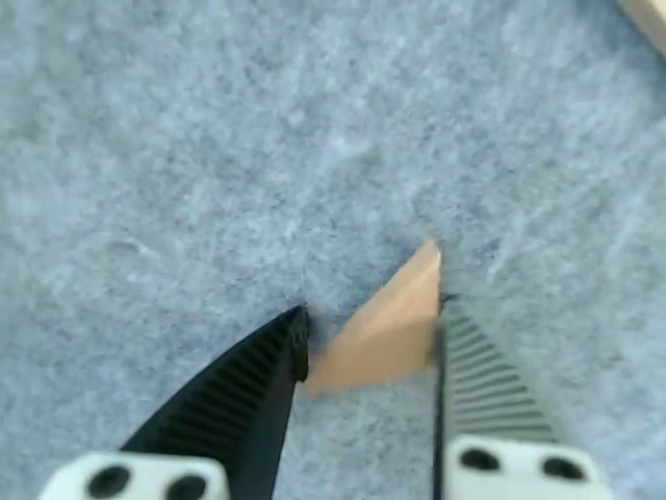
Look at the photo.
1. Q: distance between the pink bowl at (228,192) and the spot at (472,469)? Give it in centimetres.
Not in this picture.
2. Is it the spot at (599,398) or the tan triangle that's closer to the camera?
The tan triangle.
